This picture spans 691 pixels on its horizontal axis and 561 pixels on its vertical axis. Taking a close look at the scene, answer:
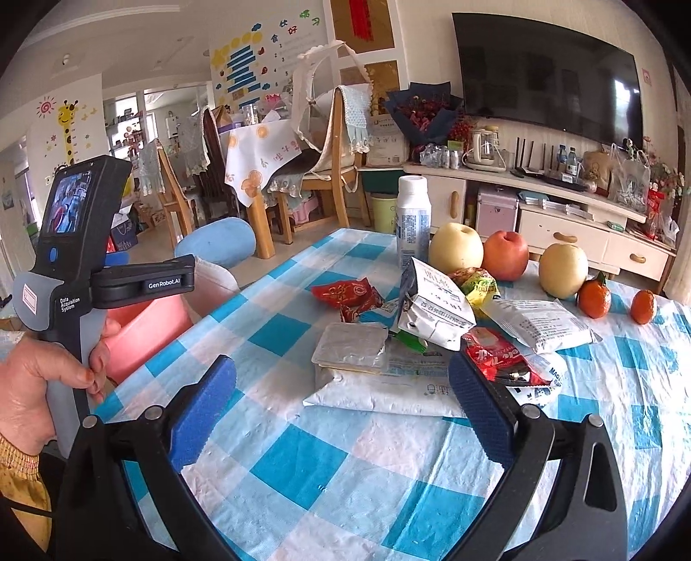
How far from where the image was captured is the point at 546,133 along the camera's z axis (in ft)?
3.229

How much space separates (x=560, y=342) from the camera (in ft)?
0.591

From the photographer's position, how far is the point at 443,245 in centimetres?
32.7

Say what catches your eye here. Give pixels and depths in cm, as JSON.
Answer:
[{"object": "white bottle", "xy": [413, 216], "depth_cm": 34.2}, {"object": "silver foil packet", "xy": [352, 348], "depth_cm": 21.9}, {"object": "apple", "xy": [505, 255], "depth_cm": 30.7}, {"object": "crushed white carton", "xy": [436, 307], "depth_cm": 18.2}, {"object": "flat white bag", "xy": [389, 389], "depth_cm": 19.6}]

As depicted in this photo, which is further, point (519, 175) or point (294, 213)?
point (294, 213)

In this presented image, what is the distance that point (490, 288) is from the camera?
0.275 metres

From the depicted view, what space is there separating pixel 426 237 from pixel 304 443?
0.989ft

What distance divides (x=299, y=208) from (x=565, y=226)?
165.1 cm

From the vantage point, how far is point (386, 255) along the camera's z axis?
0.433 metres

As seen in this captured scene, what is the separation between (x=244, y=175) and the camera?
122.6cm

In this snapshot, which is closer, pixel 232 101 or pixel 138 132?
pixel 232 101

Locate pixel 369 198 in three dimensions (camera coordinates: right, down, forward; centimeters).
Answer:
(17.8, -54.0, 165.0)

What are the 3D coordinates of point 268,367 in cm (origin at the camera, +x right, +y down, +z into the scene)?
(-7.3, 8.6, 25.1)

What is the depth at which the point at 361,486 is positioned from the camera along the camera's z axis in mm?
145

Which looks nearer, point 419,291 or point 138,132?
point 419,291

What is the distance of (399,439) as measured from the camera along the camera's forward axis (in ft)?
0.573

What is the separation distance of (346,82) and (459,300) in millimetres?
1813
